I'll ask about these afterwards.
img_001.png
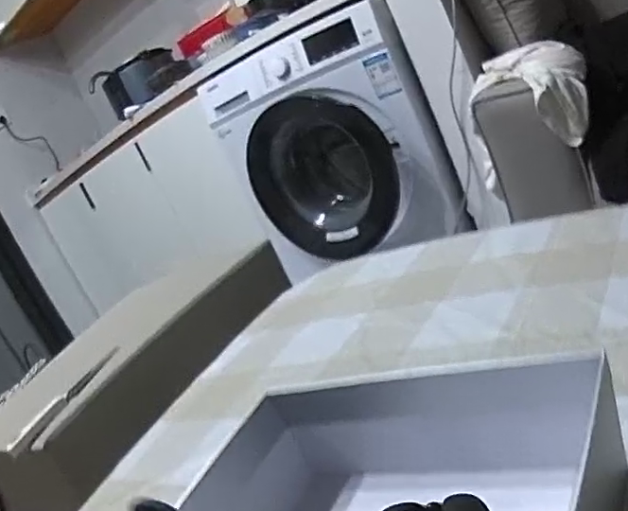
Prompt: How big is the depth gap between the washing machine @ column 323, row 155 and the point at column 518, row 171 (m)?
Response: The gap is 0.50 meters.

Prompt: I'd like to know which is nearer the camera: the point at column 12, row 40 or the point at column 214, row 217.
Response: The nearer one is the point at column 214, row 217.

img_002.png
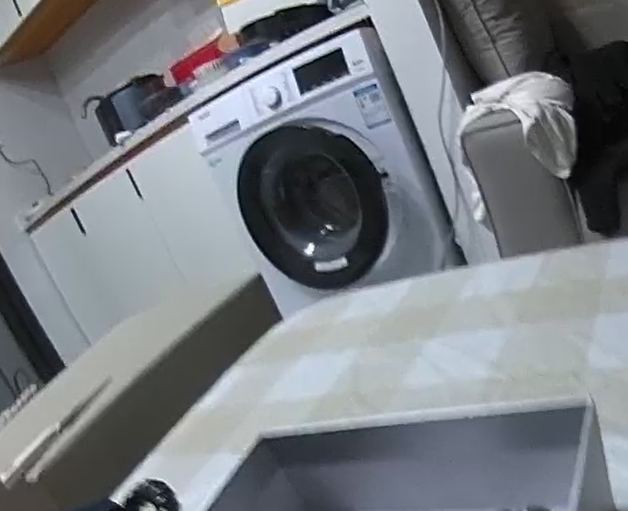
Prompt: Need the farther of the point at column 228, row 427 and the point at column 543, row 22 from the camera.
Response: The more distant is the point at column 543, row 22.

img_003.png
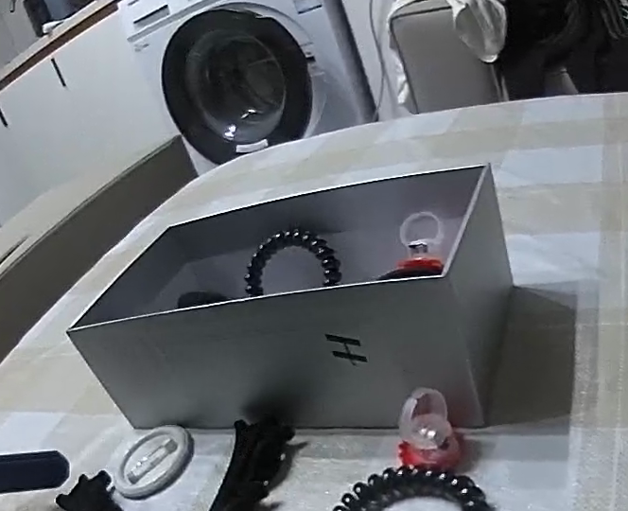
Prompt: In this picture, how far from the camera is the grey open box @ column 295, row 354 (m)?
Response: Maybe 0.21 meters.

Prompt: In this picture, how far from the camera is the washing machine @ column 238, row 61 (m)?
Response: Estimated at 1.56 meters.

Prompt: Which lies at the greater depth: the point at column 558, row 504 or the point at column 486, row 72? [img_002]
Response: The point at column 486, row 72 lies farther out.

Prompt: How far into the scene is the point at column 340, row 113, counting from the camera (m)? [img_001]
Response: Somewhere near 1.42 meters.

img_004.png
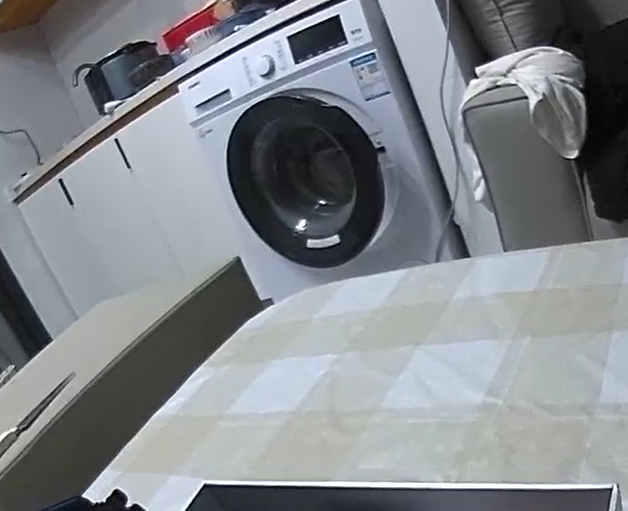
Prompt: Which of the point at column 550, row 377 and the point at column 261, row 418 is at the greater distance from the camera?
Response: The more distant is the point at column 261, row 418.

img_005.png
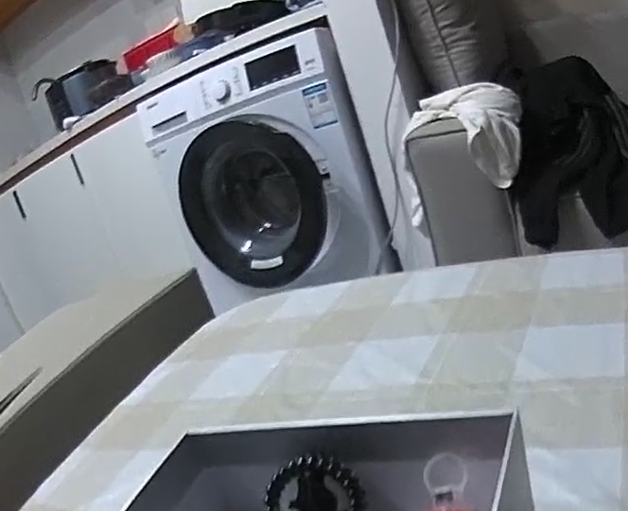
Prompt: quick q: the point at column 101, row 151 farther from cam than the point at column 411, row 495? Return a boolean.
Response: True

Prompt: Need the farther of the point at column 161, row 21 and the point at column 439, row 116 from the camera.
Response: My answer is the point at column 161, row 21.

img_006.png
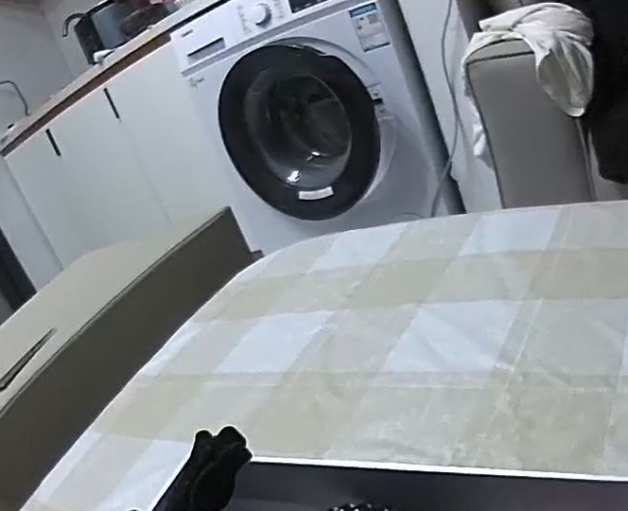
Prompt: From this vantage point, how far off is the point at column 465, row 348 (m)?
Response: It's 0.33 meters away.

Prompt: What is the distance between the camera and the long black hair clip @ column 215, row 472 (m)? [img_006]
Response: About 0.18 meters from the camera.

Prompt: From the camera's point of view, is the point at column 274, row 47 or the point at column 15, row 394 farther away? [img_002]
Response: The point at column 15, row 394 sits farther back.

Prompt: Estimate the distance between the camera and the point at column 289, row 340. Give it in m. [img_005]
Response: It's 0.55 meters away.

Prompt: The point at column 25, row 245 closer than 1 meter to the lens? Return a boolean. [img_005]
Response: False

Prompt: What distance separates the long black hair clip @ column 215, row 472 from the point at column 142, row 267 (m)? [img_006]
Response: Roughly 0.48 meters in a straight line.

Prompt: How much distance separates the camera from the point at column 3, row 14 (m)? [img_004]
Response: Approximately 2.16 meters.

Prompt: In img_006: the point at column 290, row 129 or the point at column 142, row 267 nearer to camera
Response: Pretty sure it's the point at column 142, row 267.

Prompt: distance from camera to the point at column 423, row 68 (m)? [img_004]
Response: The camera is 1.30 meters from the point at column 423, row 68.

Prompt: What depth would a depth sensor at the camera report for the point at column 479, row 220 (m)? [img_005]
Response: Approximately 1.15 meters.

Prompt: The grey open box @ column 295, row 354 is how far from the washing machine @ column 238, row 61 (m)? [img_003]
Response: Looks like 1.49 meters.

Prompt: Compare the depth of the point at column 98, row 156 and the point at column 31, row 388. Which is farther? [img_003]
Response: Looks like the point at column 98, row 156.

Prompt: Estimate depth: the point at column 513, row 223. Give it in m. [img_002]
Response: 1.16 meters.

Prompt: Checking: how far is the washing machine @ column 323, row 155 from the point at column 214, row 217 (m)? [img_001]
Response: Best guess: 0.50 meters.

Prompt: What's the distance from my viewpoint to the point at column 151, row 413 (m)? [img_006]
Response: Roughly 0.42 meters from the viewpoint.

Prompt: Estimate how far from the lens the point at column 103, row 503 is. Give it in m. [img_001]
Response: 0.43 meters.

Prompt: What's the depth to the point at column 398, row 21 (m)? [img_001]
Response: 1.34 meters, roughly.

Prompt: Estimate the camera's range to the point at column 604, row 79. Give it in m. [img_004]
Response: About 1.05 meters.

